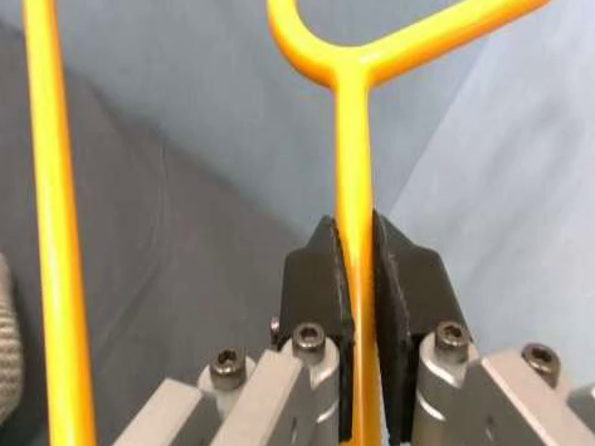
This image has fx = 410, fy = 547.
Query: Check the photo: how much farther is the surface at <88, 47> than the surface at <447, 352>? Measure in inches. Return JSON.
Result: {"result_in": 14.7}
Query: I want to know how far the surface at <418, 368> is from the surface at <313, 171>. Measure in inches. Return JSON.
Result: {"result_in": 13.9}
Query: Report the depth value at the surface at <313, 171>. Measure in inches. Return JSON.
Result: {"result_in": 17.0}
Query: farther from camera: the surface at <418, 368> than the surface at <321, 126>? Return JSON.
Result: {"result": false}
Query: Can you tell how far the surface at <87, 97> is from the camera? Measure in inches. Return JSON.
Result: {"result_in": 18.2}
Query: Roughly how far is the surface at <87, 97> from the surface at <447, 352> in the actual scene? Measure in inches. Return JSON.
Result: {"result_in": 18.9}
